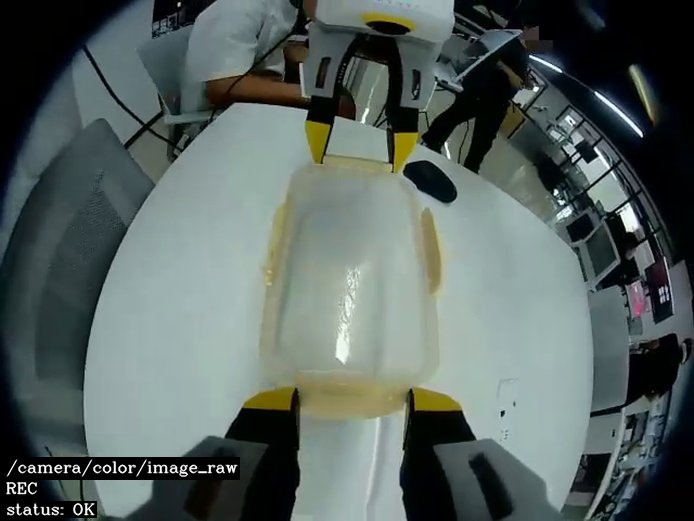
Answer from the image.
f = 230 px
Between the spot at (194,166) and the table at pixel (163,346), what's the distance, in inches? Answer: 10.4
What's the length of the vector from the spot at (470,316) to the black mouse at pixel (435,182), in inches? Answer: 8.8
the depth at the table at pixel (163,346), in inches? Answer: 6.9
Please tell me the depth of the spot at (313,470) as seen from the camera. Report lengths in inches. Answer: 6.7
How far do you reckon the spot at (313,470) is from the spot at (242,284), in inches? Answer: 8.4
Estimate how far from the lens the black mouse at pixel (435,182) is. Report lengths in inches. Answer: 13.6
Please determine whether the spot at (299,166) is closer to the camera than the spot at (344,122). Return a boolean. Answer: True
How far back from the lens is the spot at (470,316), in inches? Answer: 11.3
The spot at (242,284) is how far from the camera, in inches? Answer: 8.9
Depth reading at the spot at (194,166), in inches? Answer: 10.4
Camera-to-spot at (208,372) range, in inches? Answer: 7.2
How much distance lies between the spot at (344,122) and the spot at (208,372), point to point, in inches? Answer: 18.8
